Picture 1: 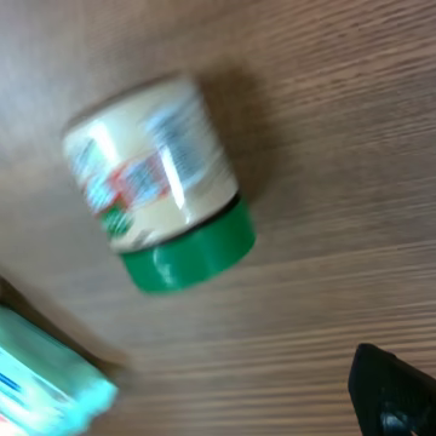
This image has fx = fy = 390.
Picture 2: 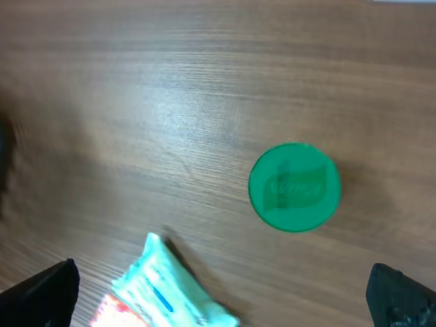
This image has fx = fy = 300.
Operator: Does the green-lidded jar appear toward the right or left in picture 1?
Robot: left
